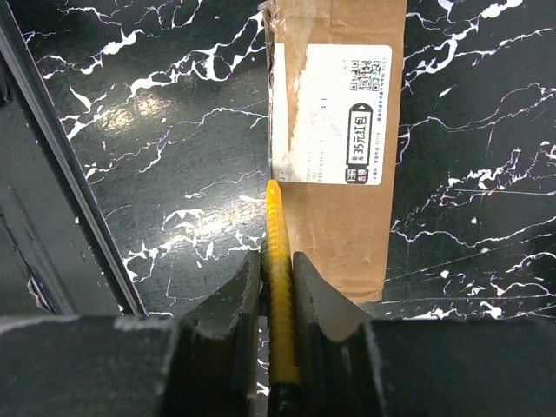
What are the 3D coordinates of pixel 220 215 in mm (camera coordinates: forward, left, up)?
(280, 50, -3)

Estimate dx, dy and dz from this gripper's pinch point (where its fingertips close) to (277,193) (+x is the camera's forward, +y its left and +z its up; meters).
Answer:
(0.025, 0.000, 0.029)

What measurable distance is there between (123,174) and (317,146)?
0.172 metres

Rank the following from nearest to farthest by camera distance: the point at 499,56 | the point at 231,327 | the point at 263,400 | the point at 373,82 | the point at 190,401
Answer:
1. the point at 190,401
2. the point at 231,327
3. the point at 373,82
4. the point at 499,56
5. the point at 263,400

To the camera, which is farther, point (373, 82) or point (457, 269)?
point (457, 269)

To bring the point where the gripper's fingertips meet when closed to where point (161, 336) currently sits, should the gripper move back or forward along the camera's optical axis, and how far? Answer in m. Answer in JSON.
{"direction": "back", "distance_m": 0.116}

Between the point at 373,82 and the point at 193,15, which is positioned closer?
the point at 373,82

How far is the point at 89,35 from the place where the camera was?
256 mm

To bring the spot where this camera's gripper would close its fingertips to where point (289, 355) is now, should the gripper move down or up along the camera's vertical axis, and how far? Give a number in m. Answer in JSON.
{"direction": "down", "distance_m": 0.022}

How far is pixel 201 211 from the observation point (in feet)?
0.920

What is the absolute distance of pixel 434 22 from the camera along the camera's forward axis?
241 mm

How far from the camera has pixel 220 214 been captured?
28.0 centimetres

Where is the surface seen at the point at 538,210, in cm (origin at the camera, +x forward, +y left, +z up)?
(26.4, -20.2, 0.1)

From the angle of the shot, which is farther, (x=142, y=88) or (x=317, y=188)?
(x=142, y=88)

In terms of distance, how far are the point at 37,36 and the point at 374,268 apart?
301 millimetres

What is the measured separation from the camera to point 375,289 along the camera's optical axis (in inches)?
8.17

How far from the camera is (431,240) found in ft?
0.899

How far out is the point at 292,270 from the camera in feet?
0.428

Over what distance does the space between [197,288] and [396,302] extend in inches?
6.72

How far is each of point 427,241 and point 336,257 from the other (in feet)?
0.361

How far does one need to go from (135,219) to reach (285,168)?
157 millimetres

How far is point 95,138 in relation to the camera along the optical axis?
0.273m

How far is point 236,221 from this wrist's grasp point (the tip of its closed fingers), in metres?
0.136

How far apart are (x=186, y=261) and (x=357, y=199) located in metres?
0.163

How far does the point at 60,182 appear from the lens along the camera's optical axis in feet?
0.928

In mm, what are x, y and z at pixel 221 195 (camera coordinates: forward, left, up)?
(277, 48, 13)

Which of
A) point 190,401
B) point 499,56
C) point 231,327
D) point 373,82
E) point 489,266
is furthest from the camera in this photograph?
point 489,266
